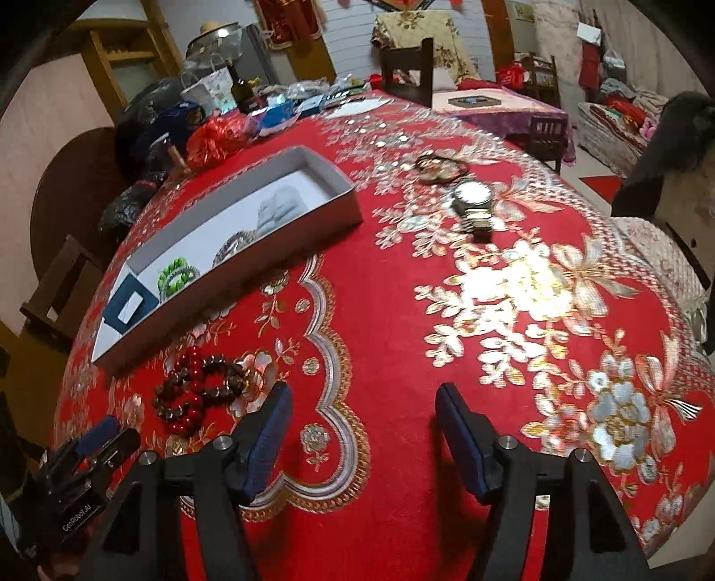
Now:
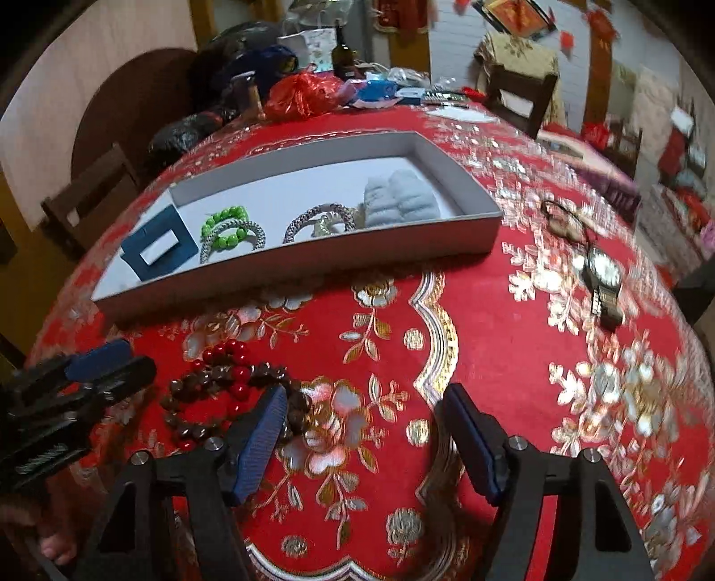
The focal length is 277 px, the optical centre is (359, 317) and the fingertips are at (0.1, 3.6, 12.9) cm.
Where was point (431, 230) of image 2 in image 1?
[299, 224]
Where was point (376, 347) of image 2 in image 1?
[278, 319]
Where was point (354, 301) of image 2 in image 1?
[262, 295]
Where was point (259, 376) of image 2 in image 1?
[209, 365]
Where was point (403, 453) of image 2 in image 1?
[303, 383]
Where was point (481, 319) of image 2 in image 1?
[353, 274]
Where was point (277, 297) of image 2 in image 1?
[214, 312]
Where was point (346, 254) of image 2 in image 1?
[248, 264]
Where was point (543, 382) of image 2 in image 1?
[411, 302]
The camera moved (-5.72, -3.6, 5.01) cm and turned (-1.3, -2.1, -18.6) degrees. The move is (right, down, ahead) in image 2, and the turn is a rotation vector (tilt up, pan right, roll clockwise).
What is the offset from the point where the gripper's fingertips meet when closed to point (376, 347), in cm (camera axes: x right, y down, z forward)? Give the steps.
In image 1: (278, 319)
Lens distortion: small
With the camera's turn undone = (278, 319) rotated by (1.3, 2.1, 18.6) degrees = (293, 289)
Shift in x = 293 - 376 = -83 px
Pixels from centre = 293 - 359 = -66 px
Depth = (focal length · move right - pixels from centre · move ahead) / shift = (277 · (-5.72) - (-66) · 5.01) / (-83) = (-1584.44 - (-330.66)) / (-83) = -1253.78 / (-83) = 15.1 cm
Right of the camera = (x - centre x) · depth / focal length = (376 - 359) · 15.1 / 277 = 0.9 cm
Down from the camera = (y - centre y) · depth / focal length = (347 - 317) · 15.1 / 277 = 1.6 cm
From the fingertips = (right, down, depth) - fingertips = (0.9, 1.6, 15.1) - (0.1, 3.6, 12.9) = (0.8, -2.0, 2.2) cm
Is that point where the fingertips would close? no
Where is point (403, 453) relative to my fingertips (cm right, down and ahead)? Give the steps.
In image 1: (303, 383)
Lens distortion: too large to triangulate
Estimated depth ≈ 11.0 cm
Right of the camera ≈ 1.9 cm
Down from the camera ≈ 6.0 cm
From the fingertips = (right, down, depth) - fingertips = (1.9, 6.0, 11.0) - (0.1, 3.6, 12.9) = (1.8, 2.4, -1.9) cm
Is that point where the fingertips would close? maybe
